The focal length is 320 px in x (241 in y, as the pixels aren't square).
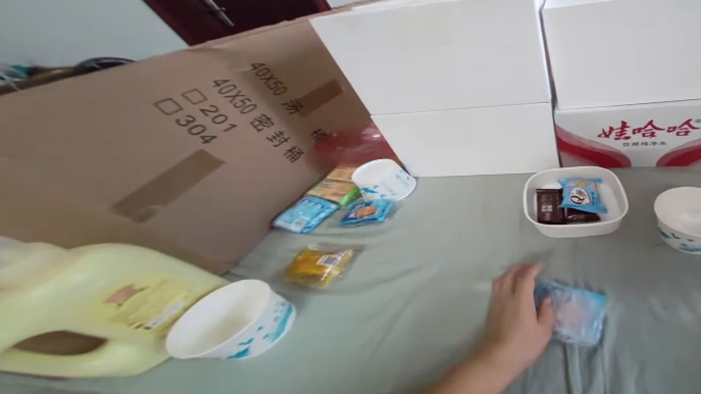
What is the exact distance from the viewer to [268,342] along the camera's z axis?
616 millimetres

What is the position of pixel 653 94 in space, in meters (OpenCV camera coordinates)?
(0.435, -0.195, 0.338)

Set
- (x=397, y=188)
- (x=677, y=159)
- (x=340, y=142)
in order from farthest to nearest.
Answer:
(x=340, y=142) → (x=397, y=188) → (x=677, y=159)

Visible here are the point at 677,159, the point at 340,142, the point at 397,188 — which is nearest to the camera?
the point at 677,159

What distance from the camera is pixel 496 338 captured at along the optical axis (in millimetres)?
369

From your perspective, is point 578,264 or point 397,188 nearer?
point 578,264

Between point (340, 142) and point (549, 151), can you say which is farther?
point (340, 142)

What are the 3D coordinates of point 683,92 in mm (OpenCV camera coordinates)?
(469, -194, 307)

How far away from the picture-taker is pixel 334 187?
0.841 m

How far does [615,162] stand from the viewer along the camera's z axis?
0.500 m

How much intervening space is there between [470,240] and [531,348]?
0.242 metres

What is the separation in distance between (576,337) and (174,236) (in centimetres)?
65.4

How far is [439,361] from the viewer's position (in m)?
0.444

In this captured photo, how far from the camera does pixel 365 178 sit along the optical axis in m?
0.731

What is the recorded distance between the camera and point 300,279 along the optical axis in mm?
679

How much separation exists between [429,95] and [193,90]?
41.4cm

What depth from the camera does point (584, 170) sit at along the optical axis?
0.479m

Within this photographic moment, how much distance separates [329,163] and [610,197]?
0.690 metres

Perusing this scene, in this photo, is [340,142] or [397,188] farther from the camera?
[340,142]

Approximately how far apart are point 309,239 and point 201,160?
261mm

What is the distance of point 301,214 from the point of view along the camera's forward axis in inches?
32.34

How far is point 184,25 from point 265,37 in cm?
168.7

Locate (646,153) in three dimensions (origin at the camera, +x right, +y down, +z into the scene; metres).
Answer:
(0.510, -0.083, 0.436)
